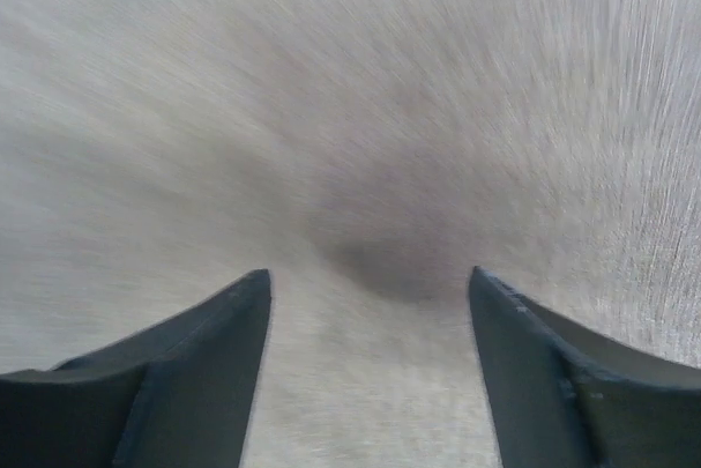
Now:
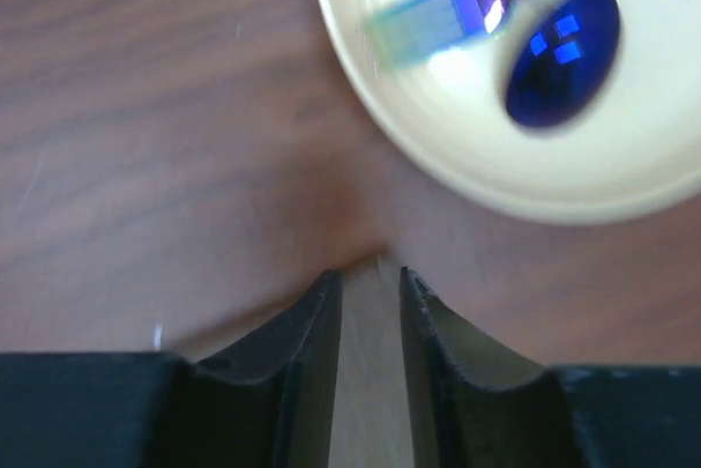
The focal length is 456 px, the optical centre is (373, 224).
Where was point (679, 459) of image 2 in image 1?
on the gripper
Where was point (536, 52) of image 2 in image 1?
out of view
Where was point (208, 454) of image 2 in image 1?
on the gripper
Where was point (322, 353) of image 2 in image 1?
on the gripper
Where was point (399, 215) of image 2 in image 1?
out of view
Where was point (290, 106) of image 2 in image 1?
out of view
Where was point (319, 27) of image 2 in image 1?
out of view
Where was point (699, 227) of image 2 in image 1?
out of view
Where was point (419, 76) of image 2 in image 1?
out of view
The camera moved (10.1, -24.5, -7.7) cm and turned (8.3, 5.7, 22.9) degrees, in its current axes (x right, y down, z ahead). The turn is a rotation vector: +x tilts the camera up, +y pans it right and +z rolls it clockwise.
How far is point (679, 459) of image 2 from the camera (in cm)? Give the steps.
Same point in image 1: it moves with the camera, so can't triangulate
Depth by eye: about 3.0 cm
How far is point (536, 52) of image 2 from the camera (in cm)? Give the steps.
Same point in image 1: out of view, so can't triangulate
Depth by eye: about 17.6 cm
